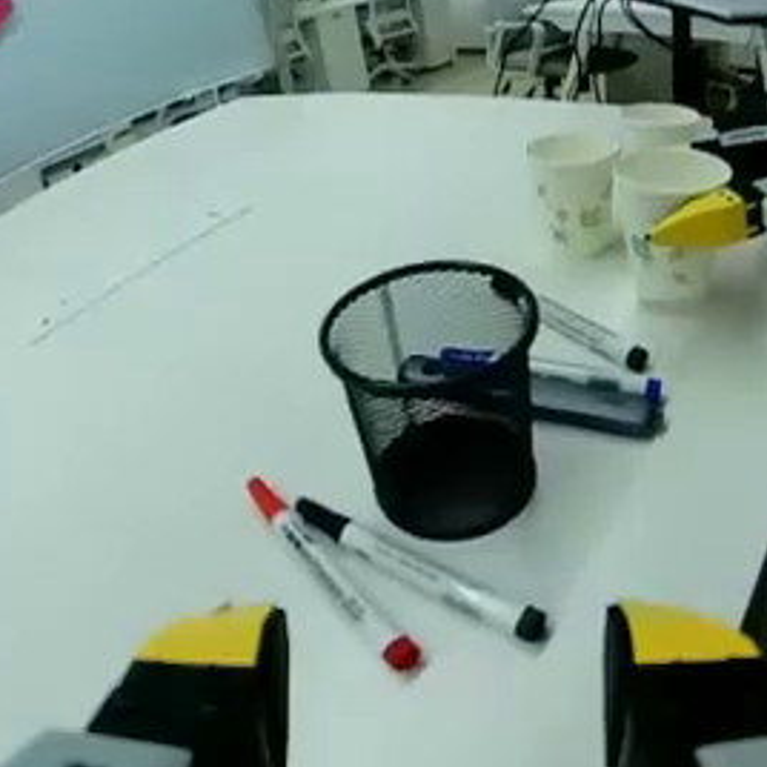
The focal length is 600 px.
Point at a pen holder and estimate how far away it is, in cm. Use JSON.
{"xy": [445, 445], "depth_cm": 23.2}
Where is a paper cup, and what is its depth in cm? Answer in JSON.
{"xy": [579, 164], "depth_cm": 40.6}
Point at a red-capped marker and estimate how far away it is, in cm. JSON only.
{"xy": [396, 645], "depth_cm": 21.3}
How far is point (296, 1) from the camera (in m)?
3.82
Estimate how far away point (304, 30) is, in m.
3.98
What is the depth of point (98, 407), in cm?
38.4
